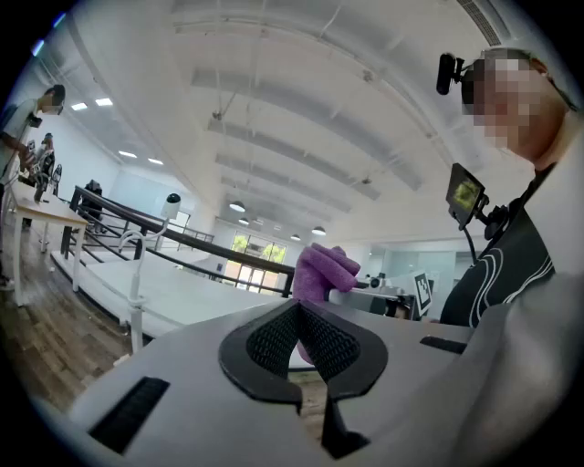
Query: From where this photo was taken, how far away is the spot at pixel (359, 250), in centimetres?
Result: Close to 512.7 centimetres.
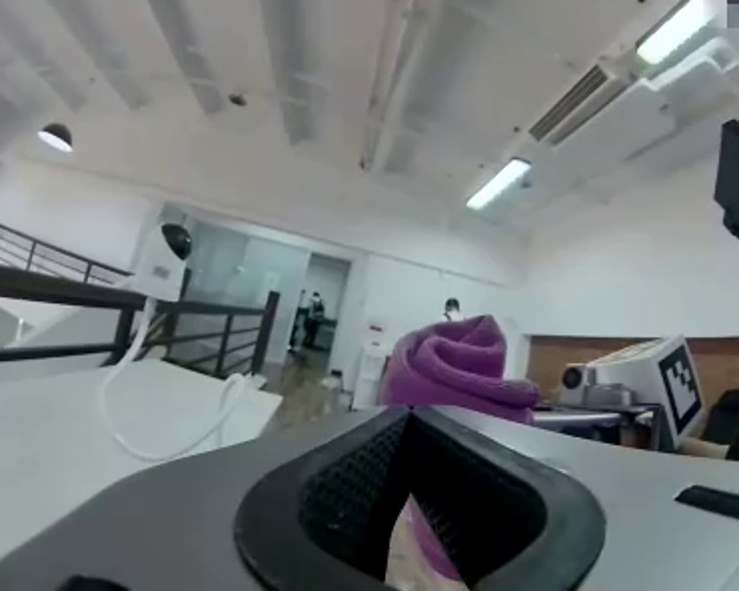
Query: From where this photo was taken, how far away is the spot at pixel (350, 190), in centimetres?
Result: Close to 471.5 centimetres.
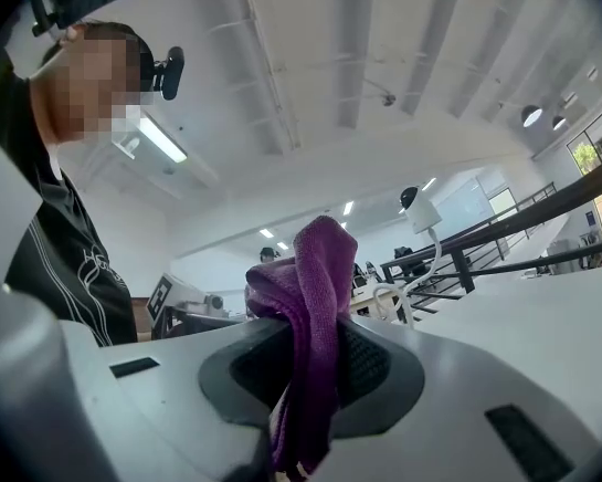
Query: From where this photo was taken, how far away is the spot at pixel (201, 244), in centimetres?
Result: Close to 305.4 centimetres.
